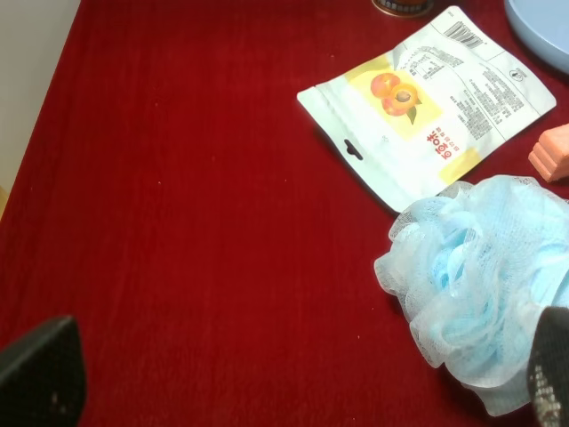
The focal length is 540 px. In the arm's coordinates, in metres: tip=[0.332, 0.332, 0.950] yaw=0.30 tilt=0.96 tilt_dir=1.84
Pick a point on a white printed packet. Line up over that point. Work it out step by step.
White printed packet: pixel (418, 115)
Spot straight below the gripper: below the picture
Gap right in the picture ~ 0.114 m
Gap up in the picture ~ 0.269 m
Picture right, in the arm's axes = (cos(yaw), sin(yaw)) = (cos(0.30), sin(0.30)) = (0.955, 0.296)
Picture up, in the arm's axes = (-sin(yaw), cos(yaw)) = (-0.296, 0.955)
Move = gap right * picture right + gap up * picture up = 0.114 * (0.955, 0.296) + 0.269 * (-0.296, 0.955) = (0.029, 0.291) m
Target = tip + move = (0.332, 0.332) + (0.029, 0.291) = (0.361, 0.623) m
Length of the move = sqrt(0.029**2 + 0.291**2) = 0.292 m
Lined up before the move (within 0.02 m)? 0.292 >= 0.02, so no
